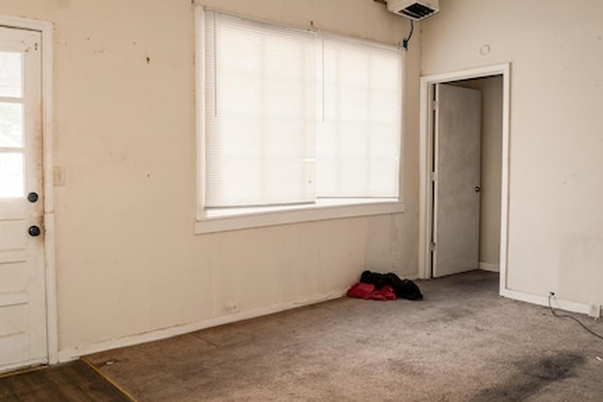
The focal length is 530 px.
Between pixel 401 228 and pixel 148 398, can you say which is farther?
pixel 401 228

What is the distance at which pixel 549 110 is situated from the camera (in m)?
4.96

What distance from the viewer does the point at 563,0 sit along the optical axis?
15.8 ft

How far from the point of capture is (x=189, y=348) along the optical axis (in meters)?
3.72

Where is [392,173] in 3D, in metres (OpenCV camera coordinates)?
(0.95, -0.29, 5.68)

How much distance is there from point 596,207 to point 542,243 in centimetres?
57

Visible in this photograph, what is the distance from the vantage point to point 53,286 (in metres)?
3.35

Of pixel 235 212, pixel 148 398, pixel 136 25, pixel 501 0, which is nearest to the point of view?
pixel 148 398

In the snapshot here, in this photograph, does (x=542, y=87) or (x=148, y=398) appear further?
(x=542, y=87)

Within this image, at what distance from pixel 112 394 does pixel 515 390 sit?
231 centimetres

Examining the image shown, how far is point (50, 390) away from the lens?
3.00 metres

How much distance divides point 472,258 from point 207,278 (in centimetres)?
370

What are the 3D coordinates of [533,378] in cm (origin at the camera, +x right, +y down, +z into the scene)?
(139, 108, 334)

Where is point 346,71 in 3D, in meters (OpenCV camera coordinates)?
(0.43, -1.24, 5.15)

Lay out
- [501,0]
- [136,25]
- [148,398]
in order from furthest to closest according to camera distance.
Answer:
1. [501,0]
2. [136,25]
3. [148,398]

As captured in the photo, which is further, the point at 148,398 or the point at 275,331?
the point at 275,331

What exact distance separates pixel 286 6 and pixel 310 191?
1.64 m

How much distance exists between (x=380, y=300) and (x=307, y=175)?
1382mm

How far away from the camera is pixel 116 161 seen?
3.62 meters

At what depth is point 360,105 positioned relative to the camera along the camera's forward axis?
5302 mm

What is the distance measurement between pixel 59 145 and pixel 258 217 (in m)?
1.72

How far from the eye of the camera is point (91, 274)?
353cm

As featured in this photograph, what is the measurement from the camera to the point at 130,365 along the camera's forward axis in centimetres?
339
